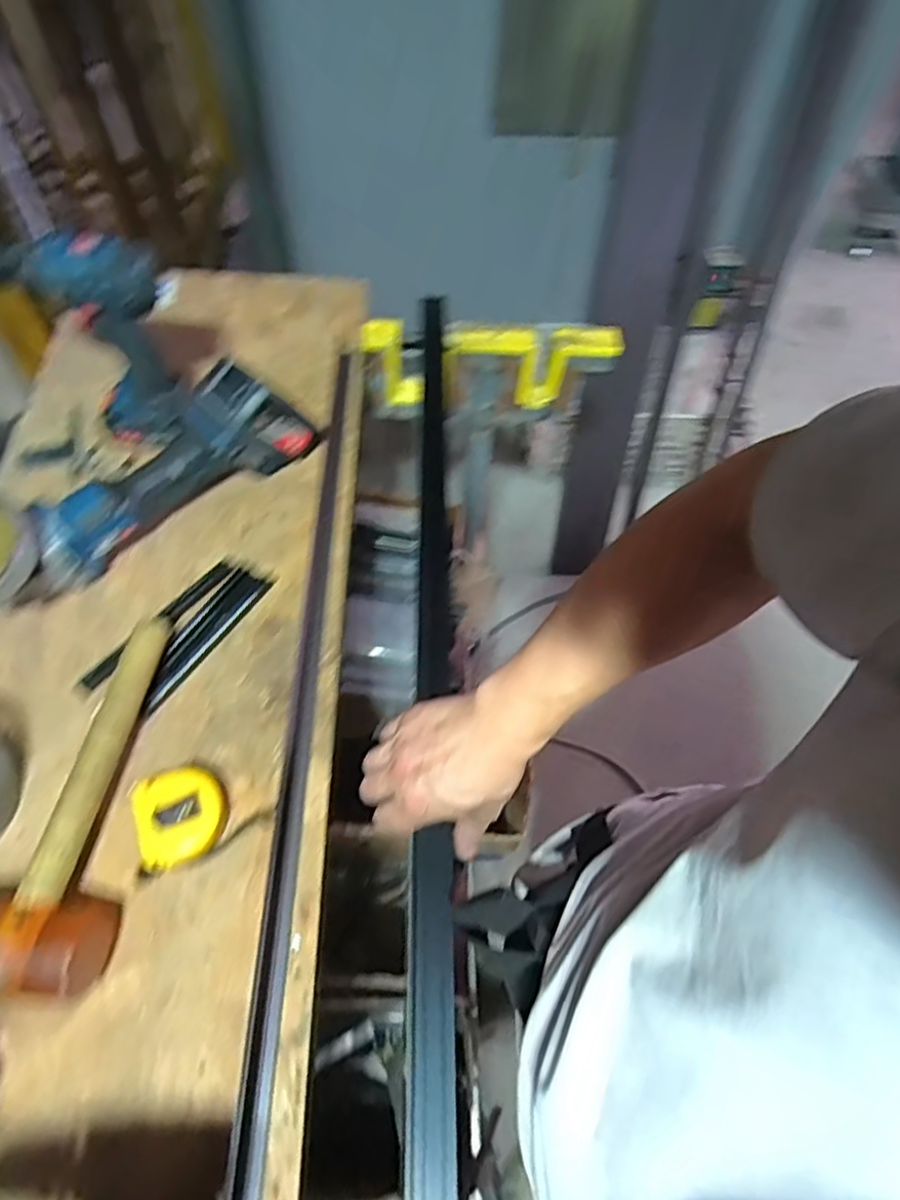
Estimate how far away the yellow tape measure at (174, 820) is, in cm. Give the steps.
Edge pixels: (179, 766), (179, 868)
Actual size ≈ 8.1 cm
Size in pixels = 868 - 766 = 102 px
Focal length ≈ 660 px
Distance = focal length · actual size / size in pixels = 660 · 8.1 / 102 = 52.4 cm
